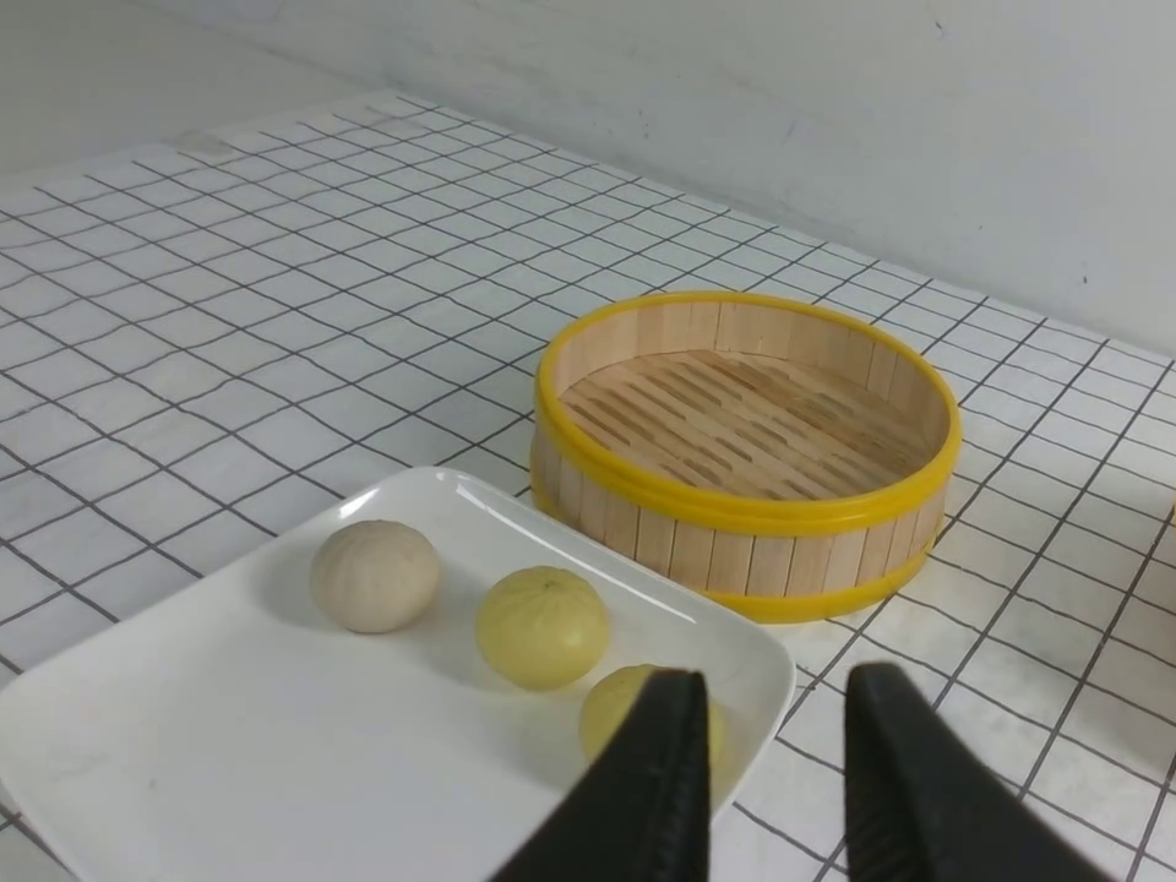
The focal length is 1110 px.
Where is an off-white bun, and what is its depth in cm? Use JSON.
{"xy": [377, 561], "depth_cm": 47.2}
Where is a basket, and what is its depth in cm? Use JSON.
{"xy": [747, 439], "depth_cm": 59.5}
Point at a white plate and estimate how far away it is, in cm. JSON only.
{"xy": [241, 742], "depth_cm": 43.1}
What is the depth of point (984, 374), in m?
0.756
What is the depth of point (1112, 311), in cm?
81.2
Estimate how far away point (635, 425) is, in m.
0.595
